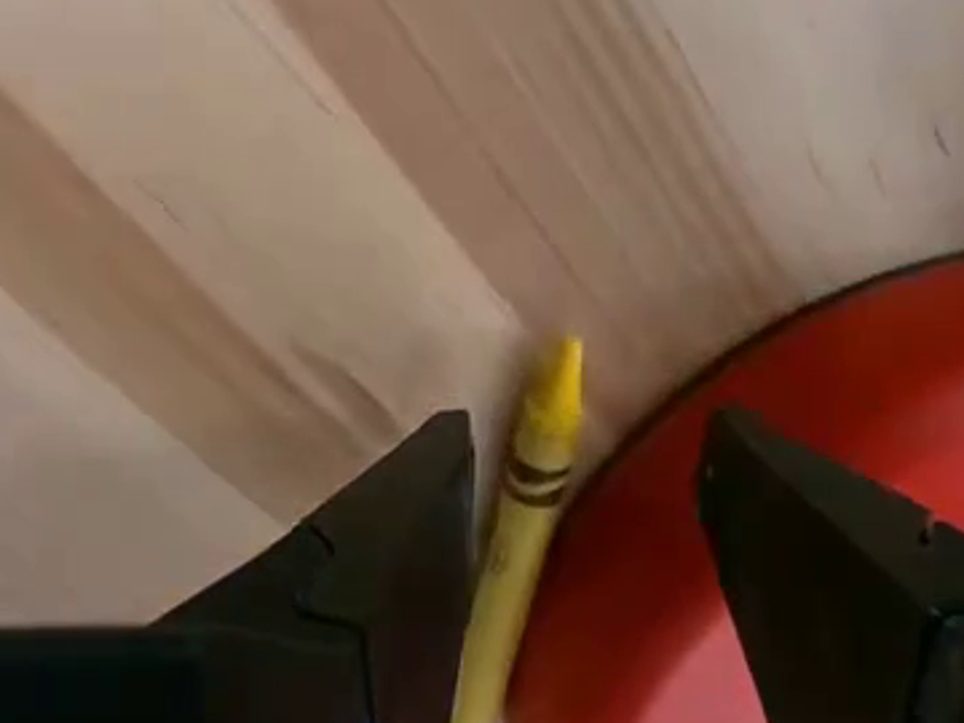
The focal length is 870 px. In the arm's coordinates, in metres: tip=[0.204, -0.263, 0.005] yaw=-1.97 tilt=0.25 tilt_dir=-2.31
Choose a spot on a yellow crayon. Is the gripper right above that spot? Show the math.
Yellow crayon: at (544, 443)
Spot straight below the gripper: (574, 384)
Gap right in the image ≈ -0.005 m
Gap up in the image ≈ -0.009 m
Image right, in the arm's axes = (cos(yaw), sin(yaw)) = (cos(-1.97), sin(-1.97)) = (-0.389, -0.921)
Image up, in the arm's axes = (-sin(yaw), cos(yaw)) = (0.921, -0.389)
Move = gap right × image right + gap up × image up = -0.005 × (-0.389, -0.921) + (-0.009) × (0.921, -0.389) = (-0.006, 0.008) m
Goal = tip + move = (0.204, -0.263) + (-0.006, 0.008) = (0.198, -0.255) m
Distance to move = √((-0.006)² + 0.008²) = 0.010 m
Lined up (within 0.02 m)? 0.010 < 0.02, so yes
